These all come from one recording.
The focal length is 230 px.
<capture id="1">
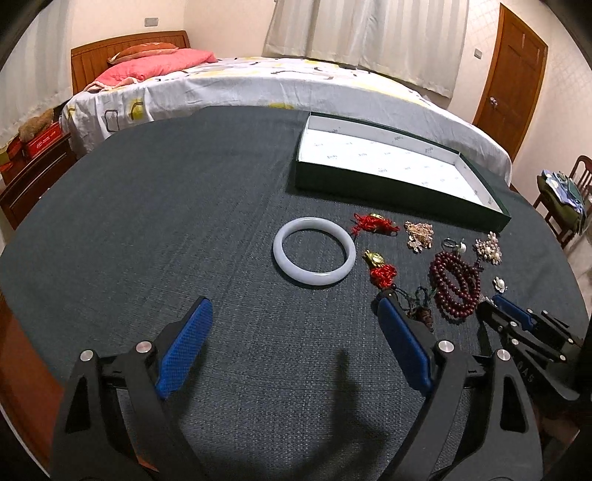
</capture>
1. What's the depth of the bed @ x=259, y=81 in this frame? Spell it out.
Fifty-four centimetres.
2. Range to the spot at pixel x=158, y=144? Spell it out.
Thirty-one centimetres.
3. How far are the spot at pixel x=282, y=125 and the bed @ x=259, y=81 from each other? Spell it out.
Thirty centimetres.
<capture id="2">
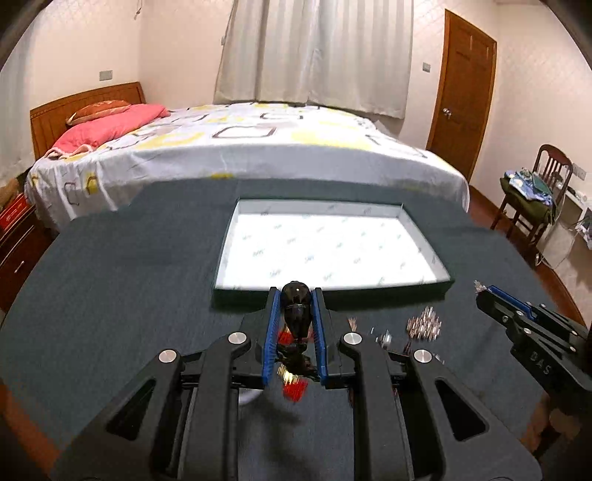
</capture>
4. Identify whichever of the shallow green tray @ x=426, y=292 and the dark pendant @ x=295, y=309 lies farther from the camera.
The shallow green tray.
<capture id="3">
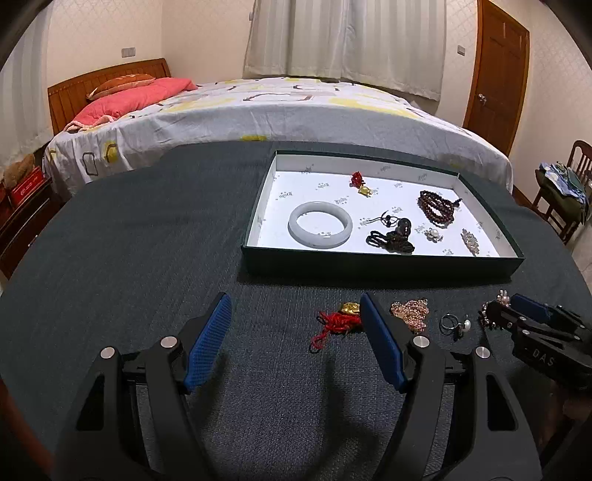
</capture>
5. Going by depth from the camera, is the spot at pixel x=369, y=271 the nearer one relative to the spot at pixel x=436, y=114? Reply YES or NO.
YES.
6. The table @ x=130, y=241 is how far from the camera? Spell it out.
Twenty-two centimetres.
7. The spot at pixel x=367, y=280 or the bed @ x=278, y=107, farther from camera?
The bed @ x=278, y=107.
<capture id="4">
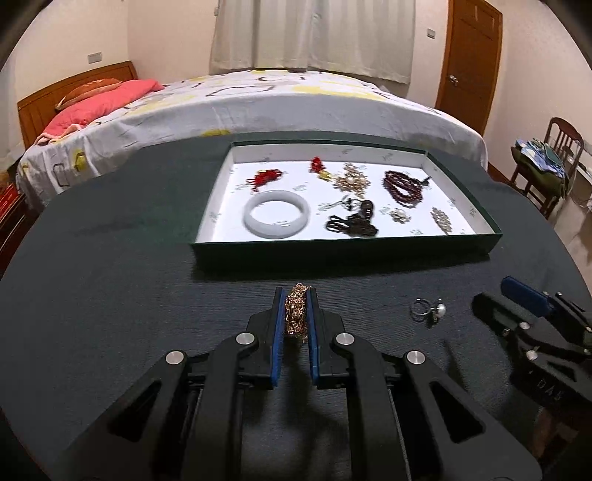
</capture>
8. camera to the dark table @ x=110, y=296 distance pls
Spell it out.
Fifteen centimetres.
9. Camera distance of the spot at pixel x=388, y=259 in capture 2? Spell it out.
Thirty-four centimetres.
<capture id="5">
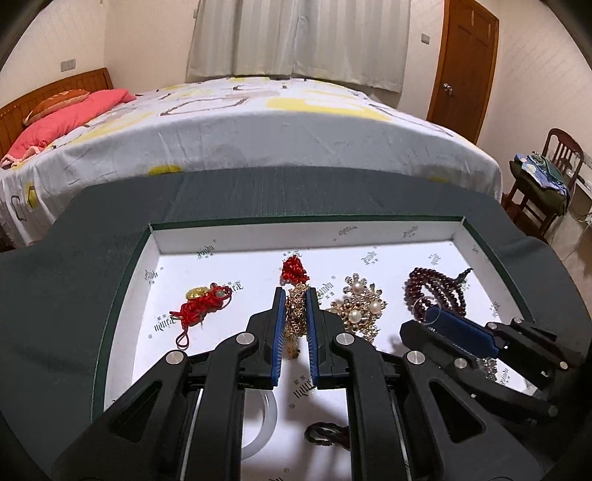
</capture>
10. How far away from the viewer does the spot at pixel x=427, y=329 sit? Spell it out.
Ten centimetres.
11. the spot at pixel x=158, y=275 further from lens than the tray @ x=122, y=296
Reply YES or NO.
YES.
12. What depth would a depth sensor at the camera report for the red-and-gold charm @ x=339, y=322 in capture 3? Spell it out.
Sixteen centimetres.
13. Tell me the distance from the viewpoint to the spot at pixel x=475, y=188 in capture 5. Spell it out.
Forty-four centimetres.
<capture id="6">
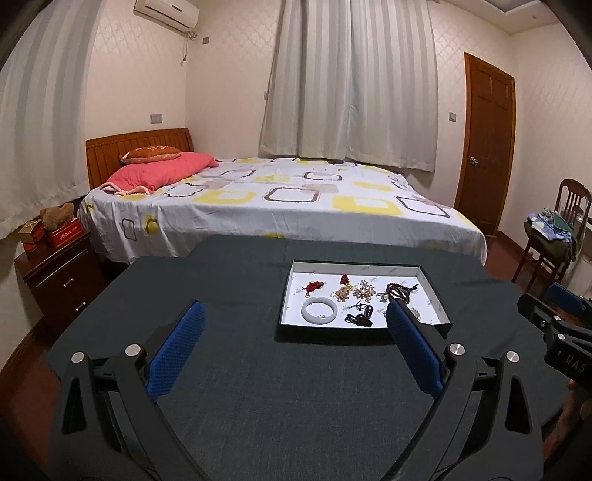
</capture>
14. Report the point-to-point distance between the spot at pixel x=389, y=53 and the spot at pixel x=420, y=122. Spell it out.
Seventy-two centimetres.
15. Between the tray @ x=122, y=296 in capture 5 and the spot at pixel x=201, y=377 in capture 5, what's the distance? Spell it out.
Eleven centimetres.
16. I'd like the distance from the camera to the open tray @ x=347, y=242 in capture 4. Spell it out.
Seventeen centimetres.
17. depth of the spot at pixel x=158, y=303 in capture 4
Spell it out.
Sixteen centimetres.
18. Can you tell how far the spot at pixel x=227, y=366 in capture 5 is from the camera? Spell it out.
Six centimetres.
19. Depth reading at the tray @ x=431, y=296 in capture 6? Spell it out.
Forty-three centimetres.
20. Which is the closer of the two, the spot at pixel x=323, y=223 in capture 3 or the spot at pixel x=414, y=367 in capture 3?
The spot at pixel x=414, y=367 in capture 3.
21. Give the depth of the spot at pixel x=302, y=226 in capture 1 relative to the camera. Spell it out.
Twenty centimetres.
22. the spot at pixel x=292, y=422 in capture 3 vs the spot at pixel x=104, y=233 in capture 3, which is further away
The spot at pixel x=104, y=233 in capture 3.
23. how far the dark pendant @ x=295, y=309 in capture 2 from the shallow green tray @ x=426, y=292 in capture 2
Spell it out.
Twenty-five centimetres.
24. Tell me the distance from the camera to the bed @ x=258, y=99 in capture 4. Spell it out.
Forty-eight centimetres.
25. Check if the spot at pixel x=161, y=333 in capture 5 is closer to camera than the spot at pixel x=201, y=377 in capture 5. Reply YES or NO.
NO.
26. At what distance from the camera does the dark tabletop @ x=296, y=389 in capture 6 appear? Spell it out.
Twenty-eight centimetres.
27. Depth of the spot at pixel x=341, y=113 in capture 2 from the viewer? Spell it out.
One hundred fifty-three centimetres.
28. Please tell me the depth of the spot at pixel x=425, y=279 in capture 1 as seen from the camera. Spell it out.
Eighteen centimetres.
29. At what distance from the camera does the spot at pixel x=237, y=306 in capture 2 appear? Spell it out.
Twenty-six centimetres.
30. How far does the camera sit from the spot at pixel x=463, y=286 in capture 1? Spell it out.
Seventeen centimetres.
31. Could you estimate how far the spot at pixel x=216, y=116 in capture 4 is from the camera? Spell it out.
Forty-nine centimetres.
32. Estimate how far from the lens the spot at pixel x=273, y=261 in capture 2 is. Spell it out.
Thirty-two centimetres.
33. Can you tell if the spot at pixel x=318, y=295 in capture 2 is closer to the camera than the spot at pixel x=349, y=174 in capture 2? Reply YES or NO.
YES.
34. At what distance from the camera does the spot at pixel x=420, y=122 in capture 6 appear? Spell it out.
One hundred sixty-seven centimetres.
